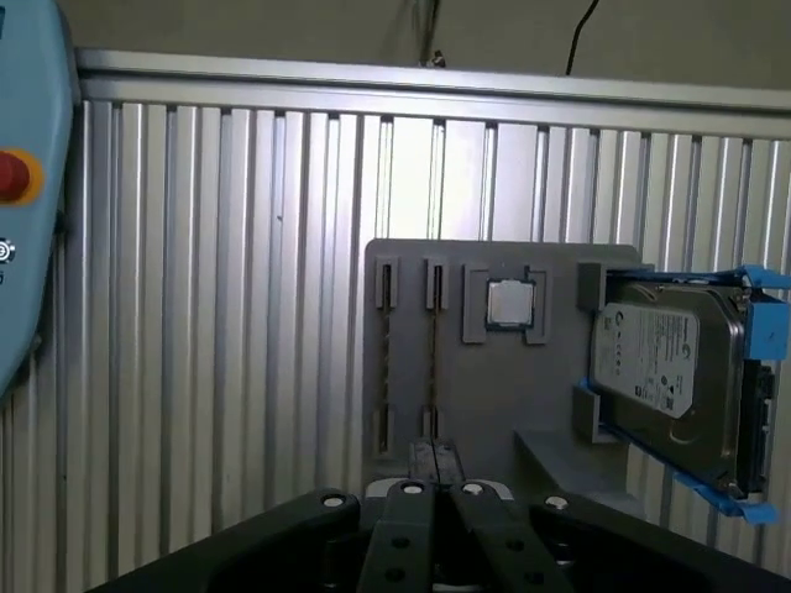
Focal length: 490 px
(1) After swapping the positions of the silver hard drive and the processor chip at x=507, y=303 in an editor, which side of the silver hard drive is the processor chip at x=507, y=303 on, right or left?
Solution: Right.
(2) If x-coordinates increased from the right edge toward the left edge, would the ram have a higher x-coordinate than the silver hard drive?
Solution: Yes.
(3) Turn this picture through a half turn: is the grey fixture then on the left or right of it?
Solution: Left.
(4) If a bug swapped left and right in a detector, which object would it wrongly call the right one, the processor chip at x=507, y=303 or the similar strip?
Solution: The similar strip.
